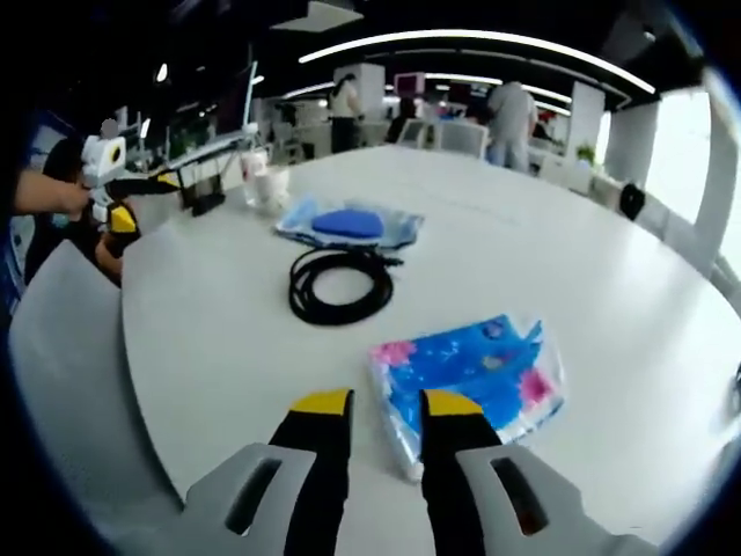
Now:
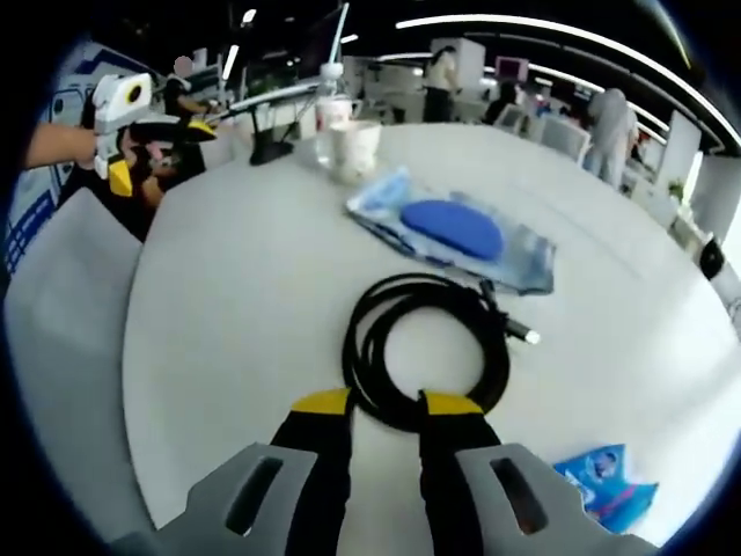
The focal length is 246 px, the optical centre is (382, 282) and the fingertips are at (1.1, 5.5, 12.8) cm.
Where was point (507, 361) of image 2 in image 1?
[391, 283]
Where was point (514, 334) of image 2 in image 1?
[390, 264]
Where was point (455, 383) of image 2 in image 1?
[358, 297]
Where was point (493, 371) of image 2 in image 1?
[380, 287]
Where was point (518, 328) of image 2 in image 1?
[391, 262]
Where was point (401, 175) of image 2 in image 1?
[309, 199]
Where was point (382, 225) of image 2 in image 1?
[300, 233]
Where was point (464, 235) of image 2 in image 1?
[356, 227]
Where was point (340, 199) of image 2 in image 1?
[270, 226]
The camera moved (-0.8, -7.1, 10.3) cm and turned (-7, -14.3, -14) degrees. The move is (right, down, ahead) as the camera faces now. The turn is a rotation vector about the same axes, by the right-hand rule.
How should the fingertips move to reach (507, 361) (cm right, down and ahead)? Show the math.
In image 1: (391, 283)
Lens distortion: too large to triangulate
Depth by eye ≈ 13.4 cm
Right of the camera ≈ 7.8 cm
Down from the camera ≈ 5.0 cm
From the fingertips = (right, down, depth) - fingertips = (7.8, 5.0, 13.4) - (1.1, 5.5, 12.8) = (6.7, -0.5, 0.6) cm
Between the fingers? no
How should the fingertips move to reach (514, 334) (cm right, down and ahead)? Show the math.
In image 1: (390, 264)
Lens distortion: large, but it has little effect on this depth
Without the rotation = (390, 264) rotated by (7, 14.3, 14) degrees = (462, 243)
Disparity in y = 243 - 334 = -91 px
Pixels from centre = 243 - 282 = -39 px
Depth = (focal length * move down - pixels from centre * move ahead) / disparity = (246 * (-7.1) - (-39) * 10.3) / (-91) = (-1746.6 - (-401.7)) / (-91) = -1344.9 / (-91) = 14.8 cm
Right of the camera ≈ 9.0 cm
Down from the camera ≈ 3.5 cm
From the fingertips = (right, down, depth) - fingertips = (9.0, 3.5, 14.8) - (1.1, 5.5, 12.8) = (7.9, -2.0, 2.0) cm
Between the fingers? no
